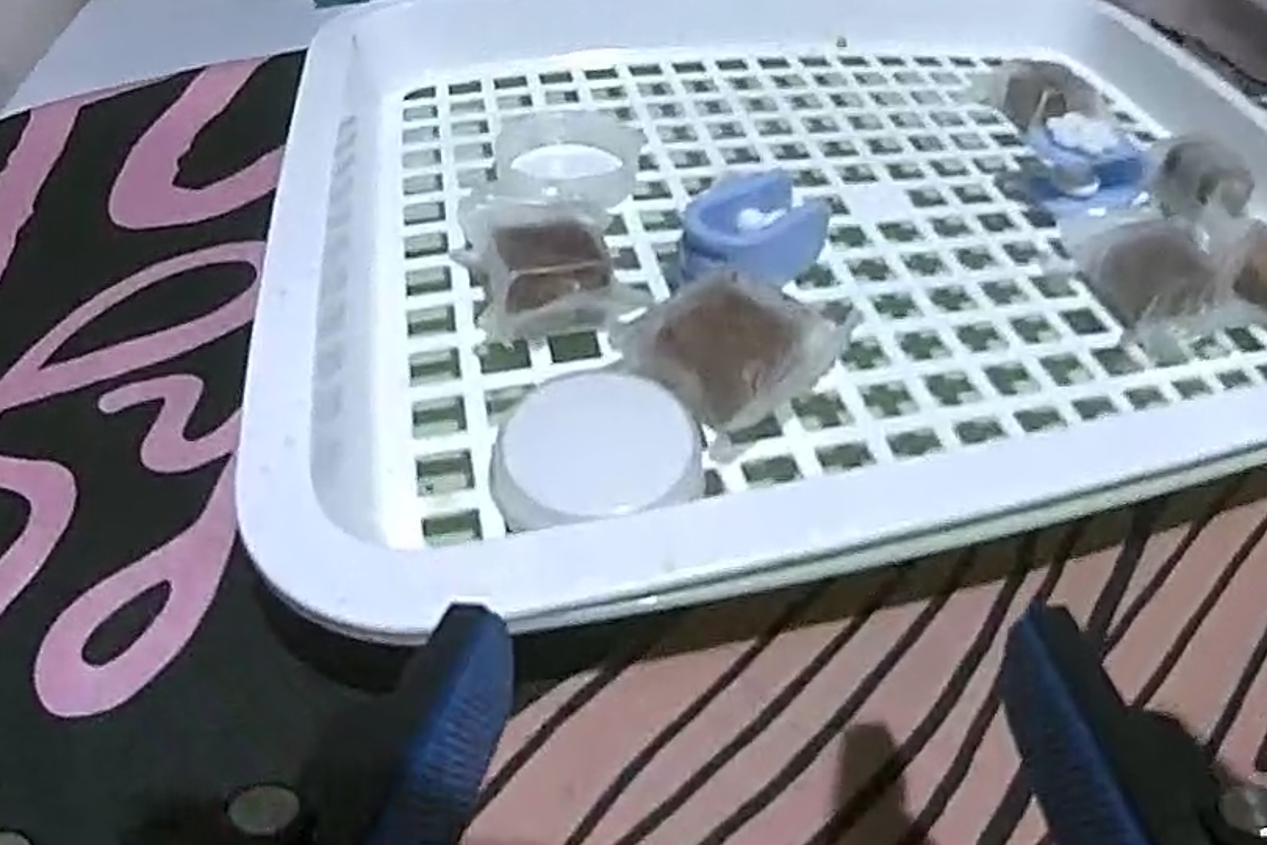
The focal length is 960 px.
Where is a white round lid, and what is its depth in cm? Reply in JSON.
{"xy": [599, 445], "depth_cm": 16.8}
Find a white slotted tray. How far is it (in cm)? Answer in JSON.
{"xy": [983, 402], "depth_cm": 20.2}
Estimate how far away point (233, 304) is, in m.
0.218
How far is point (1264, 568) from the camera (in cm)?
18.7
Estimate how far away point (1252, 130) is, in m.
0.289
